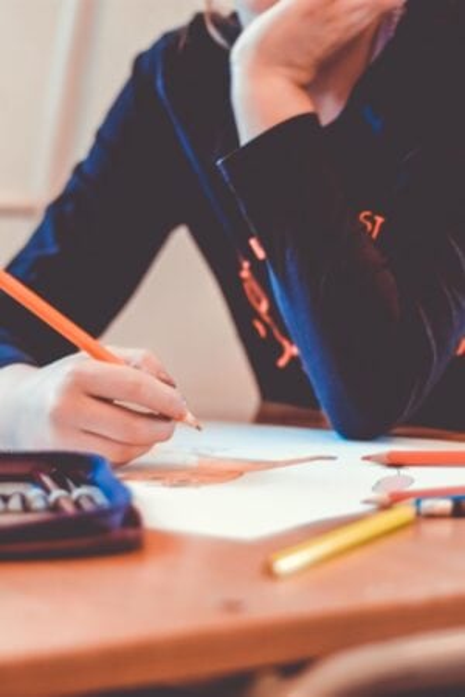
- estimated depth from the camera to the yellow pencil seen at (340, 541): 37.5 inches
